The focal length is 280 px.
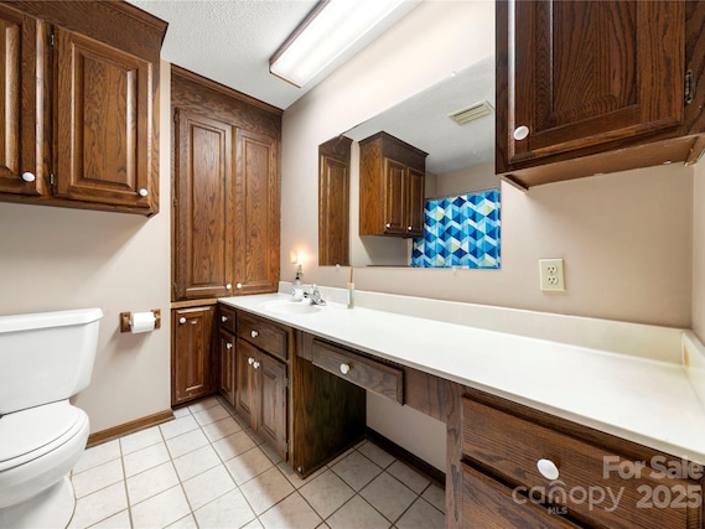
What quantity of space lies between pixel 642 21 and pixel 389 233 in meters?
1.14

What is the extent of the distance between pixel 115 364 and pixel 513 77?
239 centimetres

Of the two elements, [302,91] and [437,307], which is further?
[302,91]

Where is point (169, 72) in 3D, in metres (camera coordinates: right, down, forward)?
(-1.26, -1.31, 1.82)

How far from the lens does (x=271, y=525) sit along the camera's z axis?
3.70 feet

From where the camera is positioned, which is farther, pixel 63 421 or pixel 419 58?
pixel 419 58

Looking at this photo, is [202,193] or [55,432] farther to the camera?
[202,193]

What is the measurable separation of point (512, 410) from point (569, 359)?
356 mm

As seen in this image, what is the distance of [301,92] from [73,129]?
57.1 inches

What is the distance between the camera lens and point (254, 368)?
5.24 feet

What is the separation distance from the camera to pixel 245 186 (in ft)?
7.23

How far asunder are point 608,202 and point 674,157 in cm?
17

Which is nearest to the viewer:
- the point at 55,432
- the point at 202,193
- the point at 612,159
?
the point at 612,159

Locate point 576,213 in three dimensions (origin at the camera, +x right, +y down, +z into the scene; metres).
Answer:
(0.78, -0.18, 1.03)

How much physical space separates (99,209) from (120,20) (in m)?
1.03

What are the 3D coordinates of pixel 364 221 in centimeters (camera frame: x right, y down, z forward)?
(7, -28, 180)

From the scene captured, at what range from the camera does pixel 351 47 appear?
1.65 m

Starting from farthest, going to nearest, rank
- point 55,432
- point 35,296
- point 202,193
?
point 202,193 → point 35,296 → point 55,432

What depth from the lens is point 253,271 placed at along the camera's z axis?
2.26m

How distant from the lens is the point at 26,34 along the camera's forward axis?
117 cm

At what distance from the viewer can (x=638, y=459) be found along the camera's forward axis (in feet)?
1.78

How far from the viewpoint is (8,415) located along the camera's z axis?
3.75 ft

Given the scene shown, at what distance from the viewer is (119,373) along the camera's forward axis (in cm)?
164
